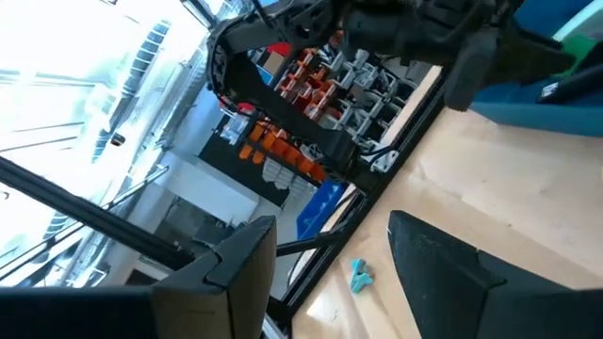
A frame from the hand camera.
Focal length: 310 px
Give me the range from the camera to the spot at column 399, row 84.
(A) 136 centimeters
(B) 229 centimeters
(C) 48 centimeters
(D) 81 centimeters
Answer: (B) 229 centimeters
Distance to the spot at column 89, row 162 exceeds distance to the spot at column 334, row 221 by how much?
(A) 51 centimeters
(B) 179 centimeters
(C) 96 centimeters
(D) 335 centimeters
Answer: (D) 335 centimeters
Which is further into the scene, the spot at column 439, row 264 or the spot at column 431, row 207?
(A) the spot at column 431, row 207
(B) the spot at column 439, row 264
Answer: (A) the spot at column 431, row 207
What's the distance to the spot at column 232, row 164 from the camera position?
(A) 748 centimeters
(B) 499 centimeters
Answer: (B) 499 centimeters
